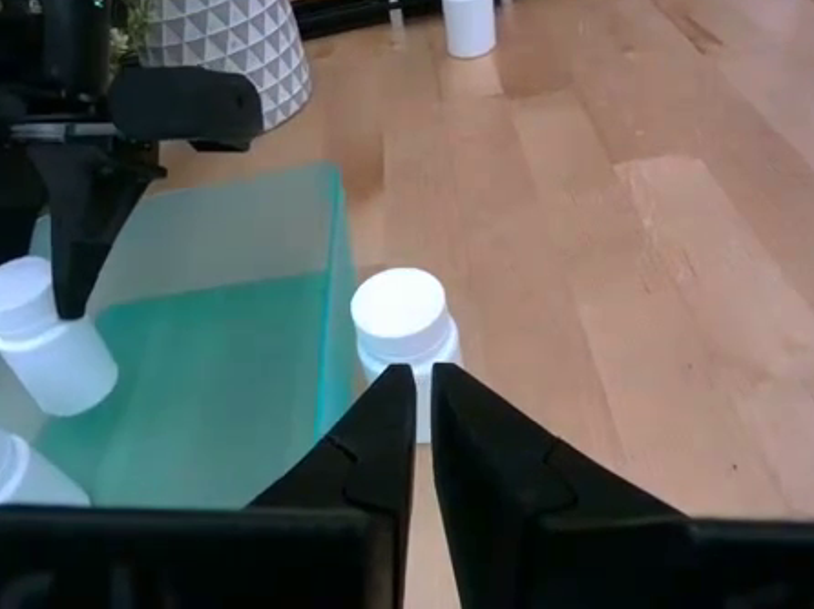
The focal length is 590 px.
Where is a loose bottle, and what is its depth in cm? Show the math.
Location: (402, 319)
Opposite edges: (366, 371), (459, 337)
Size in the image = sqrt((459 - 366)**2 + (371 - 337)**2) = 99 px
Physical size ~ 3.9 cm
Distance from the camera = focal length * physical size / size in the image = 590 * 3.9 / 99 = 23.2 cm
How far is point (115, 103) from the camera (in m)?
0.222
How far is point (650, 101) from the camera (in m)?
0.399
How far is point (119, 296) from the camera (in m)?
0.367
